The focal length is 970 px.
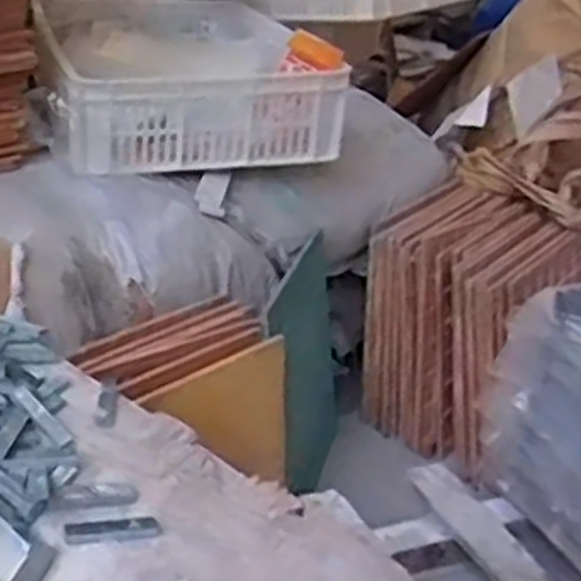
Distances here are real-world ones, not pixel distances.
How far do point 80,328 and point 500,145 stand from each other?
1.147 m

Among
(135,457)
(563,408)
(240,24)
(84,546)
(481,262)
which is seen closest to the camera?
(84,546)

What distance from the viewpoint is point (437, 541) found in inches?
52.37

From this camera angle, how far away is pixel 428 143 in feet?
6.194

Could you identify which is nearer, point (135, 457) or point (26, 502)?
point (26, 502)

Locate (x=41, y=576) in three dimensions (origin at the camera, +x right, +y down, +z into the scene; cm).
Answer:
(-15.5, 17.7, 60.9)

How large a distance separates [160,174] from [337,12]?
0.622 meters

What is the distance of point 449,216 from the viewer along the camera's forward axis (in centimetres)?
162.7

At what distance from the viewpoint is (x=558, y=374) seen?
127.5 cm

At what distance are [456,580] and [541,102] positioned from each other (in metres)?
1.066

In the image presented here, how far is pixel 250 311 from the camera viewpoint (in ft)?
4.077

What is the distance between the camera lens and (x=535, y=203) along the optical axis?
5.932 feet

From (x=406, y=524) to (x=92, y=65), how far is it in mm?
837

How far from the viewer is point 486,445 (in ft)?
4.662

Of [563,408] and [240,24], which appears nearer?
[563,408]

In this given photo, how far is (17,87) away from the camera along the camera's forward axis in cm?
119.6

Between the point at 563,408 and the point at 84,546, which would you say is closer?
the point at 84,546

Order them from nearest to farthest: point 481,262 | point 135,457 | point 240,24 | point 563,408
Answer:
point 135,457, point 563,408, point 481,262, point 240,24

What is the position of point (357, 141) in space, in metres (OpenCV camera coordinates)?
(0.119, -0.270, 1.772)

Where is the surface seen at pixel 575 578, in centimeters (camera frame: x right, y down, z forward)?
(33.9, 34.5, 130.7)

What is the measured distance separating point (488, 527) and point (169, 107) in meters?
0.691

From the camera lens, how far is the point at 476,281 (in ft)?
4.952

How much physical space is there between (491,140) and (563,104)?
0.210 meters
